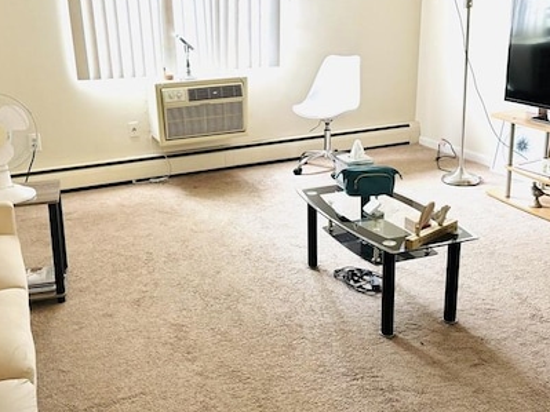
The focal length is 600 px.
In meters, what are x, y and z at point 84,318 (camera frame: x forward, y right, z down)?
(2.72, -0.86, 0.51)

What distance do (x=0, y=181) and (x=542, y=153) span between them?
11.7 ft

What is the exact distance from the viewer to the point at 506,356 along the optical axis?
7.95ft

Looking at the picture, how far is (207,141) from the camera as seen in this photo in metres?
4.66

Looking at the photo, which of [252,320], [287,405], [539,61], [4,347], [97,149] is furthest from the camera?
[97,149]

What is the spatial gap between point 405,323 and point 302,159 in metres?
2.54

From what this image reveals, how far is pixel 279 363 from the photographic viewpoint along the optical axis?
2.39m

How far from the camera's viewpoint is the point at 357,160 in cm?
289

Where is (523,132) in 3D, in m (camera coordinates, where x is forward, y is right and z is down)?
(4.49, 1.83, -0.54)

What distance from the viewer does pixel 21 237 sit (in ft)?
11.9

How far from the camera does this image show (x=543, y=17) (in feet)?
12.3

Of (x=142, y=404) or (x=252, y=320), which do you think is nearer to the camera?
(x=142, y=404)

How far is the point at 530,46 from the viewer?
389 centimetres

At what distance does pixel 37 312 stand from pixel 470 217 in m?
2.61

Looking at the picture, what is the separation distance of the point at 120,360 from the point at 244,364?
0.50 meters

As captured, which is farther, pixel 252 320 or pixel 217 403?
pixel 252 320

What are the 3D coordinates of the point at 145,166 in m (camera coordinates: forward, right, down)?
(4.69, -1.02, -0.32)

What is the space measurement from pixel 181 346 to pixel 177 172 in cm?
248

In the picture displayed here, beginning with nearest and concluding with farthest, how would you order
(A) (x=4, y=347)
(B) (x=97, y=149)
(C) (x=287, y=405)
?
(A) (x=4, y=347) < (C) (x=287, y=405) < (B) (x=97, y=149)

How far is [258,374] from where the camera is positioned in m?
2.32

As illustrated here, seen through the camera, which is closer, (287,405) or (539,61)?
(287,405)

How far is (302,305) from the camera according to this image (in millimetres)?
2821

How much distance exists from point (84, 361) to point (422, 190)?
272 cm
